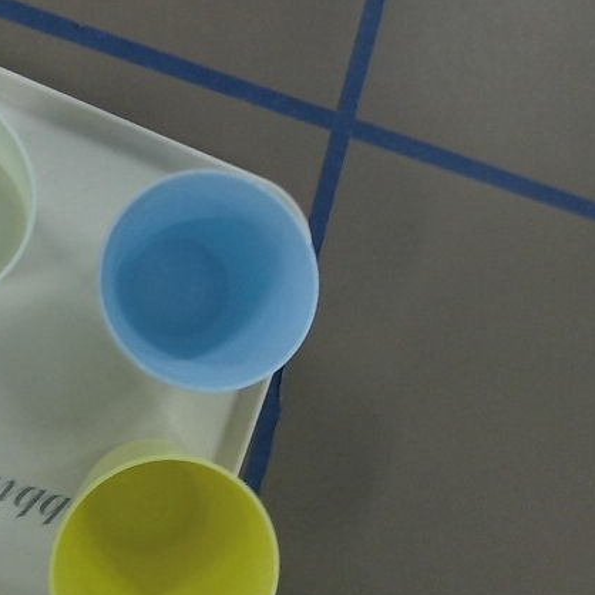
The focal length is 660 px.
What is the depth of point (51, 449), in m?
0.290
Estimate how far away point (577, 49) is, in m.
0.347
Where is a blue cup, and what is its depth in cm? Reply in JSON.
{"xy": [208, 268], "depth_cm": 29.9}
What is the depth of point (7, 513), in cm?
28.7
